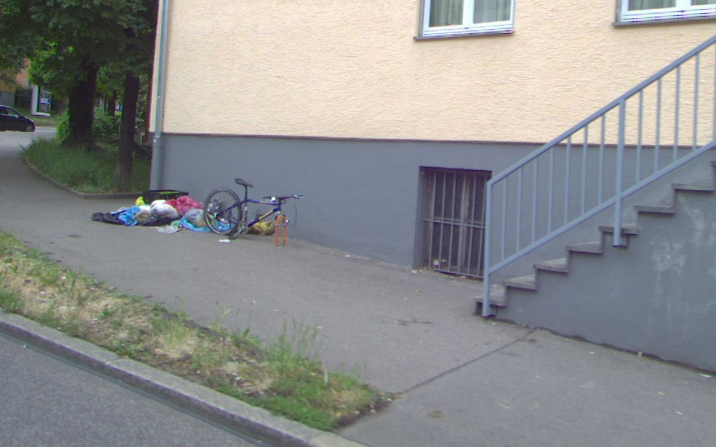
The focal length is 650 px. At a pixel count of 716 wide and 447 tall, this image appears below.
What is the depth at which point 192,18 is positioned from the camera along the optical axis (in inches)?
416

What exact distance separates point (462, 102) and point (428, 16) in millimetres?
1237

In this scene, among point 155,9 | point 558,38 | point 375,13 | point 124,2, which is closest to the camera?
point 558,38

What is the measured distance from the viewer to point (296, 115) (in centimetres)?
915

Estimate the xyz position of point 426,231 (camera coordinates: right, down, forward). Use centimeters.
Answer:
(86, 9, 807)

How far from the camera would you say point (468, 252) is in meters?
7.82

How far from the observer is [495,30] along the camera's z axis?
7.27 metres

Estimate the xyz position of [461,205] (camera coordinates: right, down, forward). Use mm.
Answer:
(1248, -206, 7706)

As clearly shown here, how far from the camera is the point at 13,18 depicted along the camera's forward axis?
11.7 m

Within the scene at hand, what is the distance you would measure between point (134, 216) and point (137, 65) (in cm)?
350

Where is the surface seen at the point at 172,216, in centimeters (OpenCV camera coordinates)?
(-257, -10, 964)

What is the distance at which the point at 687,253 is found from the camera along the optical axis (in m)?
4.86

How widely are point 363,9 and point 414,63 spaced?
1.13 metres

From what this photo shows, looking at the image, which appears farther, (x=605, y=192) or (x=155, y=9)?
(x=155, y=9)

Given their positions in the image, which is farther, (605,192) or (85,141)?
(85,141)

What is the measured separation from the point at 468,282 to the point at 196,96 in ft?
17.7

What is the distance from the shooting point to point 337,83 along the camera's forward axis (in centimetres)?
867

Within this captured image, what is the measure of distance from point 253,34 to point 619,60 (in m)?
5.45

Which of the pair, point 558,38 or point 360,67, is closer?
point 558,38

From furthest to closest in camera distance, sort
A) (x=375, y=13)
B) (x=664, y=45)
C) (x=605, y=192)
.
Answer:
(x=375, y=13) → (x=664, y=45) → (x=605, y=192)

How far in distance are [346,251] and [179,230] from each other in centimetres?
240

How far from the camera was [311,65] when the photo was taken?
8.98m

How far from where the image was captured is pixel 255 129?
963 cm
